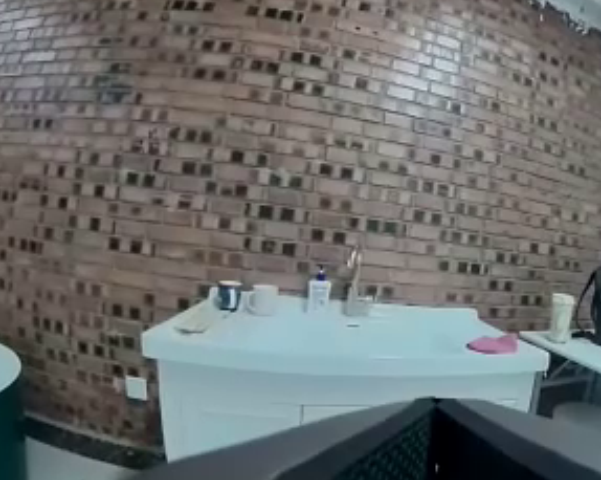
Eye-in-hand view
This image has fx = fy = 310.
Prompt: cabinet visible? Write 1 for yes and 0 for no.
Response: 1

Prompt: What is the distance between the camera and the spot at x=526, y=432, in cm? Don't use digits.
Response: six centimetres

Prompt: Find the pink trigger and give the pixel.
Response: not in the image

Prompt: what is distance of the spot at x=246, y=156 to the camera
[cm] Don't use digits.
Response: one hundred twenty-one centimetres

